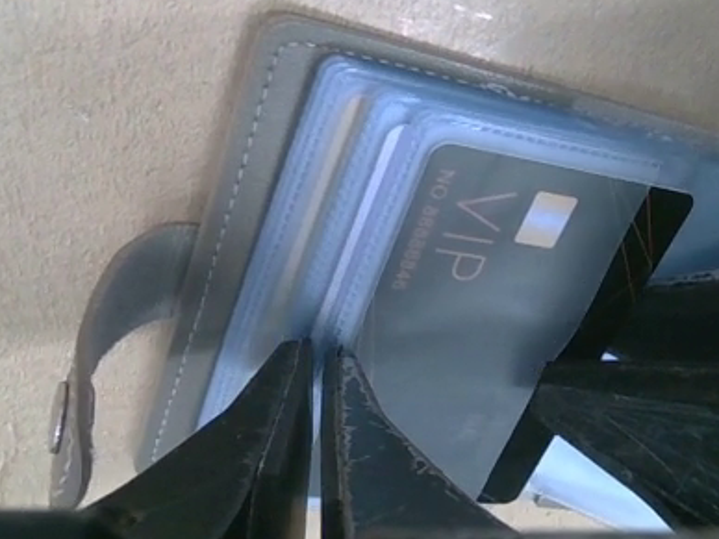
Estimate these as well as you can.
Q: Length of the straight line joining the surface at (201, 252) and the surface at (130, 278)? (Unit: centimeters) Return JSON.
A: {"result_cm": 1.4}
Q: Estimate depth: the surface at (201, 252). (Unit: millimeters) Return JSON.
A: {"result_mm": 143}
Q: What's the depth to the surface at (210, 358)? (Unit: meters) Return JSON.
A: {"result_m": 0.156}
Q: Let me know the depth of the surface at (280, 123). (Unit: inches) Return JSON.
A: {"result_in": 5.1}
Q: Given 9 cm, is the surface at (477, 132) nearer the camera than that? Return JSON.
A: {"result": false}
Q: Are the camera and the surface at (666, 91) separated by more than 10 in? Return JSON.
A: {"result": false}
